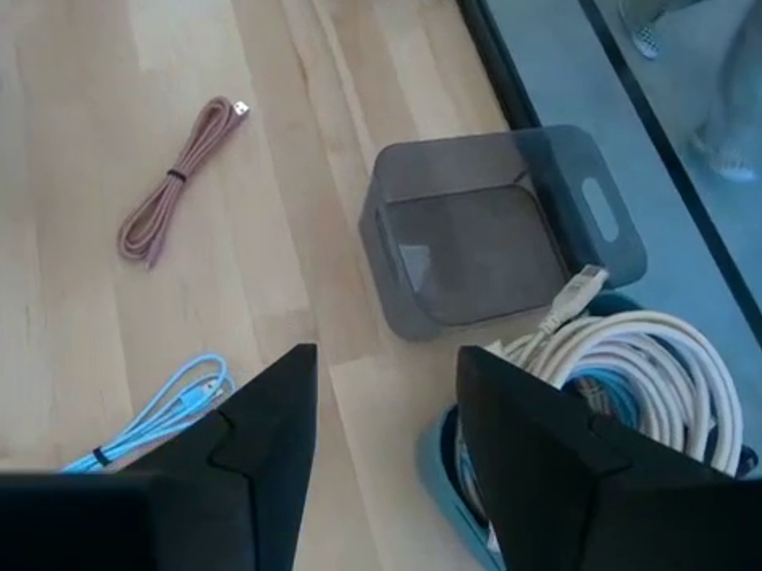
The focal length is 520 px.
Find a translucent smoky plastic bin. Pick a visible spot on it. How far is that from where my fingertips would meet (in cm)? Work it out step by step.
Where the fingertips would meet: at (394, 366), depth ≈ 10.9 cm
Translucent smoky plastic bin: at (494, 208), depth ≈ 47.6 cm
Ahead = object depth − fingertip depth = 47.6 − 10.9 = 36.7 cm
Right of the fingertips ≈ 12.7 cm
Down from the fingertips ≈ -8.1 cm
Total distance = √(ahead² + right² + down²) = √(36.7² + 12.7² + (-8.1)²) = 39.7 cm
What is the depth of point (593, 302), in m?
0.384
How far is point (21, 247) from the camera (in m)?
0.378
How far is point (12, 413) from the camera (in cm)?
34.1
